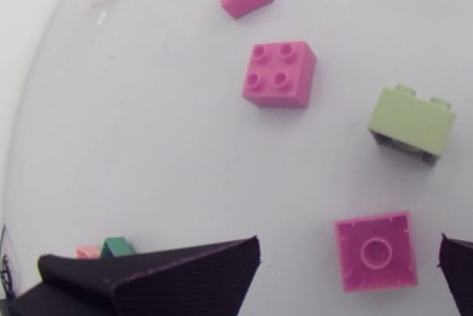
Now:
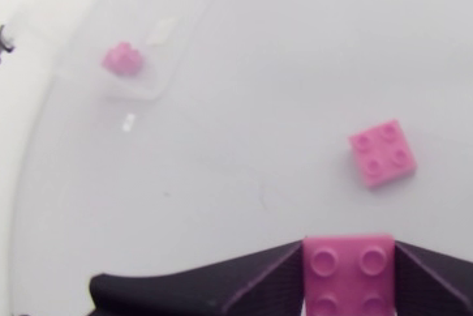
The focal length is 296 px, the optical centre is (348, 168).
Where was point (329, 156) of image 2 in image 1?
[215, 1]
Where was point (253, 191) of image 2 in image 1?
[161, 37]
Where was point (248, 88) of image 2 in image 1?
out of view
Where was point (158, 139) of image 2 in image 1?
[116, 22]
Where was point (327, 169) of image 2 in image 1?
[211, 10]
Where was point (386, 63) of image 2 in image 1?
out of view
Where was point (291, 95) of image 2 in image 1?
out of view
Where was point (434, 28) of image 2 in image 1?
out of view
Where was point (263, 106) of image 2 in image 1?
out of view
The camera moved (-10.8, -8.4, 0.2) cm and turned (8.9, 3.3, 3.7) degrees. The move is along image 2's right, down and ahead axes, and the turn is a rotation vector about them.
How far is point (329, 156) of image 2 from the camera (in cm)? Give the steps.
In image 1: (215, 1)
Lens distortion: too large to triangulate
Depth by eye ≈ 19.4 cm
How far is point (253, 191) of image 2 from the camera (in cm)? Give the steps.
In image 1: (161, 37)
Lens distortion: too large to triangulate
Depth by eye ≈ 19.6 cm
